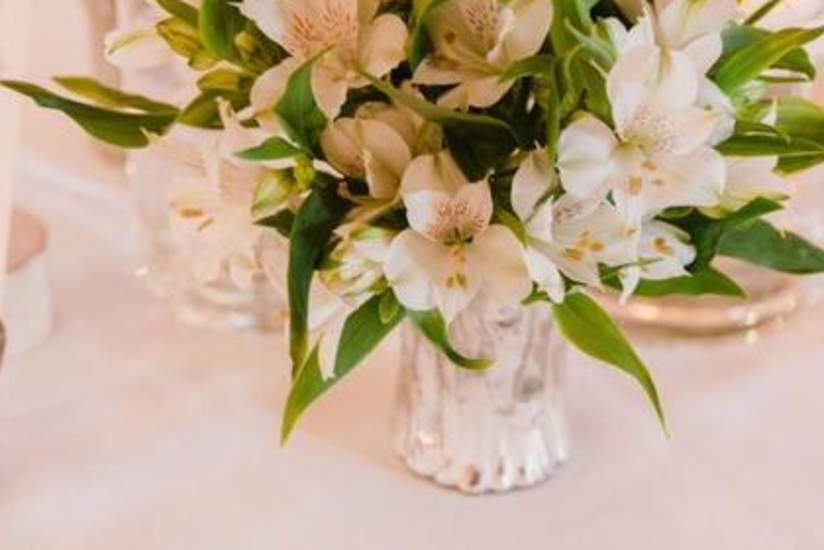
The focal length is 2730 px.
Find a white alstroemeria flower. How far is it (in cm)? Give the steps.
Pixel: (648, 136)
Edge pixels: (624, 205), (673, 52)
Size in pixels = √((673 − 624)² + (205 − 52)²) = 161 px
True size ≈ 4.7 cm
Distance = focal length × true size ÷ size in pixels = 2730 × 4.7 ÷ 161 = 79.7 cm
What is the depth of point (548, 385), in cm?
90.5
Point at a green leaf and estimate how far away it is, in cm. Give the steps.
Pixel: (309, 258)
Edge pixels: (295, 368), (324, 185)
Size in pixels = √((324 − 295)² + (368 − 185)²) = 185 px
True size ≈ 5.5 cm
Distance = focal length × true size ÷ size in pixels = 2730 × 5.5 ÷ 185 = 81.2 cm
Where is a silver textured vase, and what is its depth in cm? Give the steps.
Pixel: (483, 401)
Edge pixels: (436, 482), (540, 307)
Size in pixels = √((540 − 436)² + (482 − 307)²) = 204 px
True size ≈ 6.7 cm
Distance = focal length × true size ÷ size in pixels = 2730 × 6.7 ÷ 204 = 89.7 cm
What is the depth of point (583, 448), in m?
0.93
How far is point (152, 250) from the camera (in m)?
1.01
